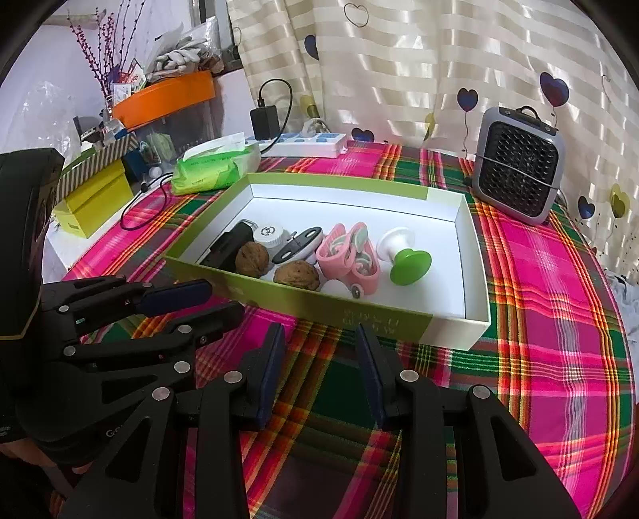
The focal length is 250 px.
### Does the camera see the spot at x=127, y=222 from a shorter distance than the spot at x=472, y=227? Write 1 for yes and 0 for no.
0

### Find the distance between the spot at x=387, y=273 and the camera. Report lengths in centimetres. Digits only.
18.8

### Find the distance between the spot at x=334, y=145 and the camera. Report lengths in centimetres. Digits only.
36.7

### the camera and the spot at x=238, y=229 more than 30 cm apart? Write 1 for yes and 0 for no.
0

